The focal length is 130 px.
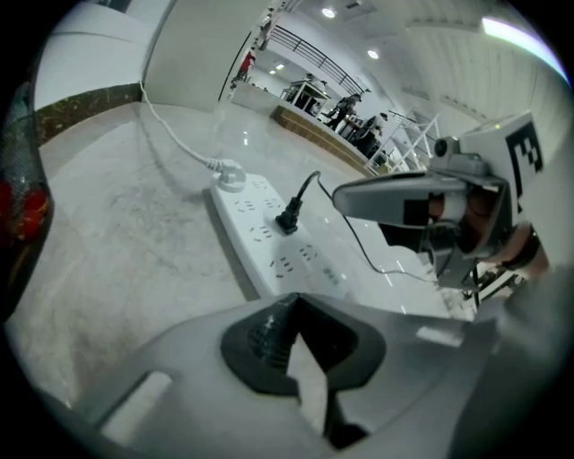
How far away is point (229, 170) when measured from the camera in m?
0.142

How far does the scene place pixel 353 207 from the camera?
0.328 feet

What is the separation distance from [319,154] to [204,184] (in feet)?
3.144

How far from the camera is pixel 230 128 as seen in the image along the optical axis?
1.397 feet

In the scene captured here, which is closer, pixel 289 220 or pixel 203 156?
pixel 289 220

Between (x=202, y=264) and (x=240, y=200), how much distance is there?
0.084 metres

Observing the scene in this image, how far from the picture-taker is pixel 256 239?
132 mm

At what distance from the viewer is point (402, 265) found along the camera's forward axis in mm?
360

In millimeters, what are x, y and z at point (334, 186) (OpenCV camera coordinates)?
(172, -157, 512)

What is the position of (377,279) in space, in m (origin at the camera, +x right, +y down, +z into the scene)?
(0.176, 0.110, 0.241)

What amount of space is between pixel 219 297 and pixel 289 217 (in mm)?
105

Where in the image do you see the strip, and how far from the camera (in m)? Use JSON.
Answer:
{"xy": [265, 242], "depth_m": 0.135}

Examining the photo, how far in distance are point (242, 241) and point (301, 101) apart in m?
4.572

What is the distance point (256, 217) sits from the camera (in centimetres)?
15.1

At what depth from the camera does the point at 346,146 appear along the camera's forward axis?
6.139 feet

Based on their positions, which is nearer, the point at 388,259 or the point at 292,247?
the point at 292,247

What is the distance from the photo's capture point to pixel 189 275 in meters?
0.101

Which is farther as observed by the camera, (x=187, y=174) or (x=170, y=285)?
(x=187, y=174)
